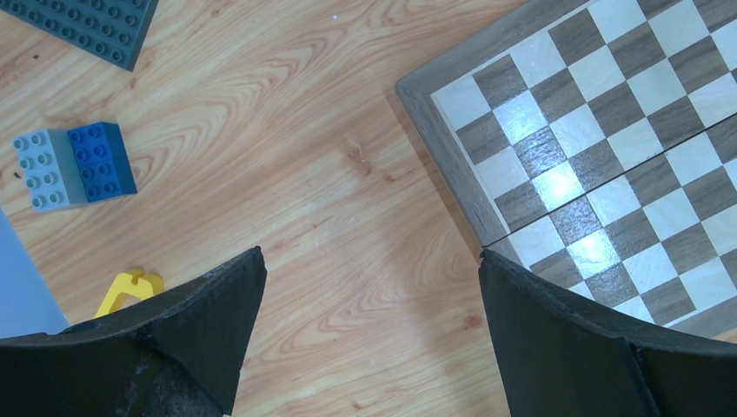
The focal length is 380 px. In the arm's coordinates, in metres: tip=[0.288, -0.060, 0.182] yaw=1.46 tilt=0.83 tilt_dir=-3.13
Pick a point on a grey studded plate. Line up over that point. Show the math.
Grey studded plate: pixel (87, 26)
Spot straight below the gripper: (397, 219)
Gap right in the picture ≈ -0.264 m
Gap up in the picture ≈ 0.158 m
Picture right, in the arm's axes = (cos(yaw), sin(yaw)) = (cos(1.46), sin(1.46)) = (0.111, 0.994)
Picture up, in the arm's axes = (-sin(yaw), cos(yaw)) = (-0.994, 0.111)
Move = gap right × picture right + gap up × picture up = -0.264 × (0.111, 0.994) + 0.158 × (-0.994, 0.111) = (-0.186, -0.245) m
Target = tip + move = (0.288, -0.060) + (-0.186, -0.245) = (0.102, -0.305) m
Distance to move = √((-0.186)² + (-0.245)²) = 0.308 m
Lined up already (within 0.02 m)? 0.308 ≥ 0.02, so no
